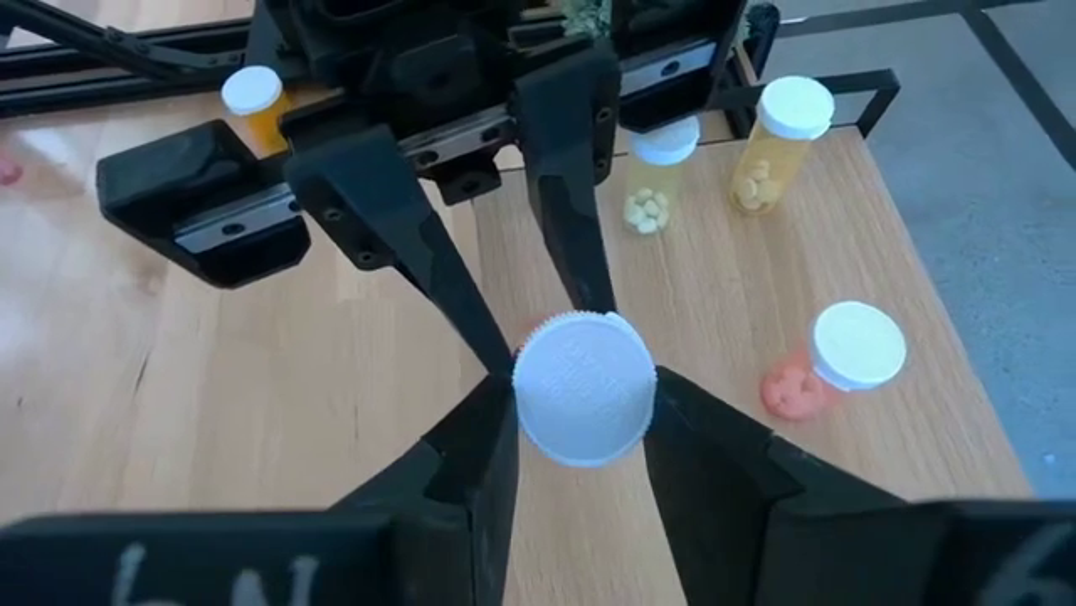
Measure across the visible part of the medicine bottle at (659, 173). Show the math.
Real size ≈ 2.2 cm
Edge pixels: (628, 171), (683, 176)
Apparent size = √((683 − 628)² + (176 − 171)²) = 55 px
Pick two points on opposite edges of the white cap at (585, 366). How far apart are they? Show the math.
Real size ≈ 2.8 cm
Edge pixels: (585, 312), (585, 467)
Apparent size = 467 − 312 = 155 px
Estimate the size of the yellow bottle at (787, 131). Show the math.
Real size ≈ 6.0 cm
Edge pixels: (759, 213), (807, 78)
Apparent size = √((807 − 759)² + (213 − 78)²) = 143 px
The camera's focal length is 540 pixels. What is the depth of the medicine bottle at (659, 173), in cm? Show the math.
Depth = focal length × real size ÷ apparent size = 540 × 2.2 ÷ 55 = 21.6 cm
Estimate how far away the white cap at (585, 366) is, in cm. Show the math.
Depth = focal length × real size ÷ apparent size = 540 × 2.8 ÷ 155 = 9.8 cm
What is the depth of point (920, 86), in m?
1.340
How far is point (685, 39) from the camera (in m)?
0.173
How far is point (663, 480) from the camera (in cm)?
9.8
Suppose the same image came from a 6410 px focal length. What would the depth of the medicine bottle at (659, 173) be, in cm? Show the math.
Depth = focal length × real size ÷ apparent size = 6410 × 2.2 ÷ 55 = 256.4 cm
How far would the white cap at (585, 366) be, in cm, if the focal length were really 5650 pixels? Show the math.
Depth = focal length × real size ÷ apparent size = 5650 × 2.8 ÷ 155 = 102.1 cm
